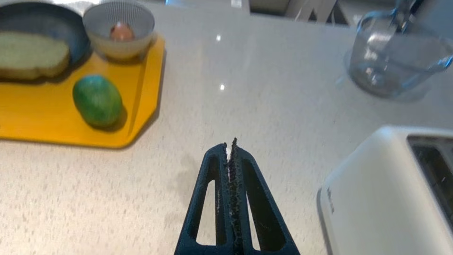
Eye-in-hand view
**how far away is the white toaster from the camera in this shot
(in metres)**
approx. 0.258 m

**The lime width (metres)?**
approx. 0.058 m

**Guess how far the bread is from the lens. (in metres)**
approx. 0.460 m

**Looking at this photo, what's the depth of the lime (metres)?**
approx. 0.403 m

